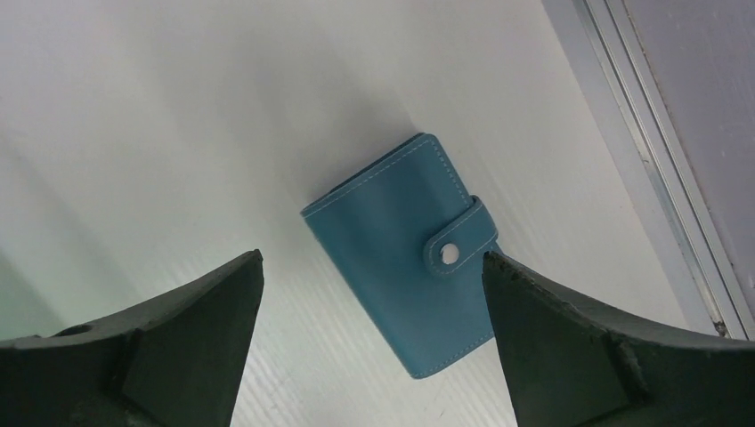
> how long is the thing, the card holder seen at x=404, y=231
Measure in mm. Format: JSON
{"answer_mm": 105}
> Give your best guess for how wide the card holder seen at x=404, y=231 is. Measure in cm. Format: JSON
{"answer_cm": 7.5}
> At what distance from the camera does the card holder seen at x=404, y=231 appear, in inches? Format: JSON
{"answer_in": 7.1}
